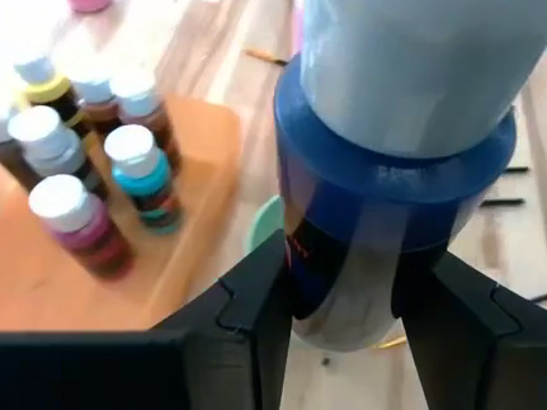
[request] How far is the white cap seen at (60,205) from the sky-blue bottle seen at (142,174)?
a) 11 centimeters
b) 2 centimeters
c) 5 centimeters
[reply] c)
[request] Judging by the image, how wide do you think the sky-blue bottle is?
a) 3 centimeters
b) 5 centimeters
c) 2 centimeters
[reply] a)
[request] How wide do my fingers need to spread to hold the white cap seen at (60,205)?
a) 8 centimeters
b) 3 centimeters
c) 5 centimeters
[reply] b)
